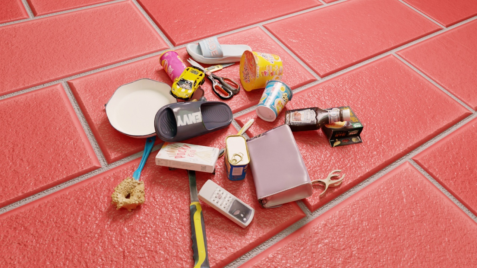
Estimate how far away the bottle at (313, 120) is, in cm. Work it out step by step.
Edges: (285, 120), (350, 115)
Actual size across the line of sight ≈ 20.1 cm
Size in the image = √((350 - 285)² + (120 - 115)²) = 65 px
Focal length ≈ 340 px
Depth = focal length × actual size / size in the image = 340 × 20.1 / 65 = 105.1 cm
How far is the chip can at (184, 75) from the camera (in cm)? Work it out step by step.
Edges: (173, 50), (190, 100)
Actual size across the line of sight ≈ 17.7 cm
Size in the image = √((190 - 173)² + (100 - 50)²) = 53 px
Depth = focal length × actual size / size in the image = 340 × 17.7 / 53 = 113.5 cm
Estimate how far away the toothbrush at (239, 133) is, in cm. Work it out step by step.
Edges: (253, 119), (218, 154)
Actual size across the line of sight ≈ 15.1 cm
Size in the image = √((253 - 218)² + (154 - 119)²) = 49 px
Depth = focal length × actual size / size in the image = 340 × 15.1 / 49 = 104.8 cm
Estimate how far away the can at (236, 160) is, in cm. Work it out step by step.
Edges: (234, 135), (239, 180)
Actual size across the line of sight ≈ 12.5 cm
Size in the image = √((239 - 234)² + (180 - 135)²) = 45 px
Depth = focal length × actual size / size in the image = 340 × 12.5 / 45 = 94.4 cm
